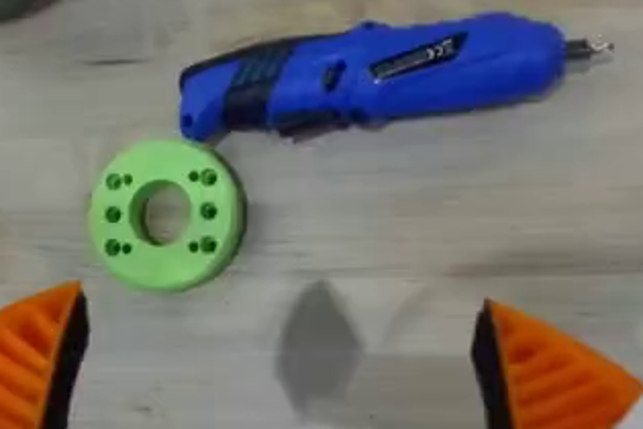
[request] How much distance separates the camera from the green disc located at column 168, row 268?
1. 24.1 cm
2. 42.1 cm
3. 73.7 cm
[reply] 2
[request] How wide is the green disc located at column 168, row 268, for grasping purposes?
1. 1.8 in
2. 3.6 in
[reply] 2
